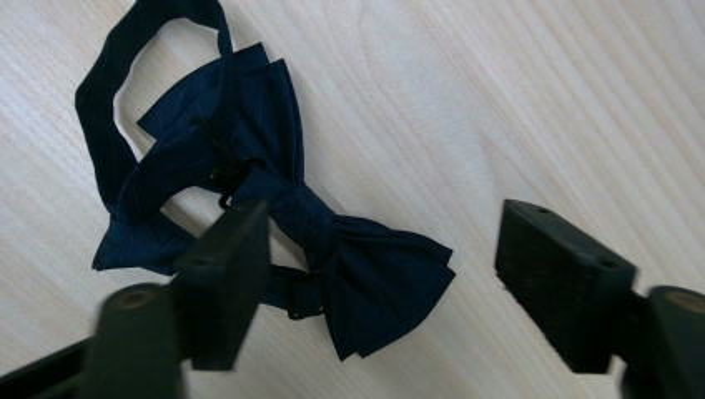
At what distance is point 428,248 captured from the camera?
0.443 ft

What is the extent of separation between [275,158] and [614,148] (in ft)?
0.47

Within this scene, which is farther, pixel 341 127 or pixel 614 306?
pixel 341 127

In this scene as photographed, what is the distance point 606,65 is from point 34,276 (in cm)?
23.1

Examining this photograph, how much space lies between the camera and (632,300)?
0.07 metres

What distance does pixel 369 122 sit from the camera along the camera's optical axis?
13.6 cm

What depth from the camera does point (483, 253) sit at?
14.8cm

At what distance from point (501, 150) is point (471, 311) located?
67mm

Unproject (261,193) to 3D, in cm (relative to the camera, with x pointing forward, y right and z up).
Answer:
(9.8, -2.4, 0.1)

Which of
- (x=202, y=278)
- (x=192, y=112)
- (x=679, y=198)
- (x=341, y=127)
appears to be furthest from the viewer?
(x=679, y=198)

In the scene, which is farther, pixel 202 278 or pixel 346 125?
pixel 346 125

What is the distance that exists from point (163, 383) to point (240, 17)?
0.12 meters

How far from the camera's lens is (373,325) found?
134mm

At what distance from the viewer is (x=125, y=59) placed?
4.67 inches

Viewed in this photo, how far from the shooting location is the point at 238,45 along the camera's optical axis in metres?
0.13

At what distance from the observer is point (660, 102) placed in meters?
0.16

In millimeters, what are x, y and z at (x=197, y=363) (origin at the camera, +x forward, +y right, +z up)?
(65, -28, -30)
